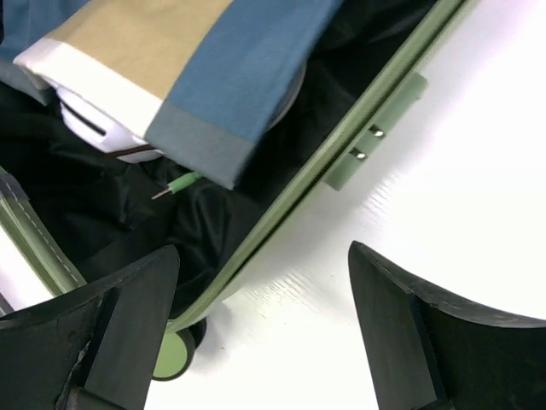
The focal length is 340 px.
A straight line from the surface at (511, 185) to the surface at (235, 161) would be 200 mm long.
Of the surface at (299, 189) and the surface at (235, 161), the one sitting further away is the surface at (235, 161).
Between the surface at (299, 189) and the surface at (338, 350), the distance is 167 mm.
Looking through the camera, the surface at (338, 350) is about 279 mm away.
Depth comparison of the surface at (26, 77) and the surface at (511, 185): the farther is the surface at (26, 77).
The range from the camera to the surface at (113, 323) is 89 mm.
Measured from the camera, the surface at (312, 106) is 270 mm away.
